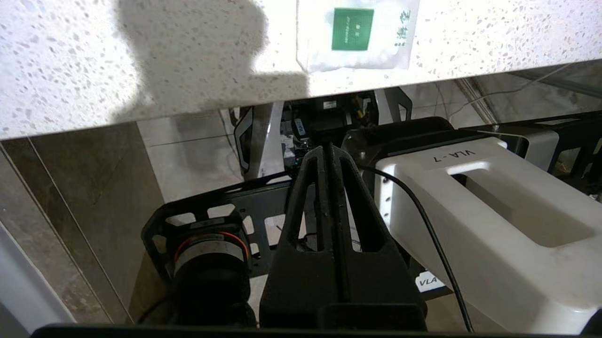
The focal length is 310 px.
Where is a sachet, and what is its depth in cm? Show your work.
Pixel: (357, 35)
Endpoints: (297, 36), (413, 36)
Size in pixels = 413 - 297 = 116 px
True size ≈ 9.3 cm
Distance from the camera = focal length * true size / size in pixels = 310 * 9.3 / 116 = 24.9 cm
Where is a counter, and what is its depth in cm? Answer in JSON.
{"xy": [70, 71], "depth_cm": 21.0}
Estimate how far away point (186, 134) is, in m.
1.138
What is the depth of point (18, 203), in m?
0.496
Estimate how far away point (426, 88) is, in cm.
133.9
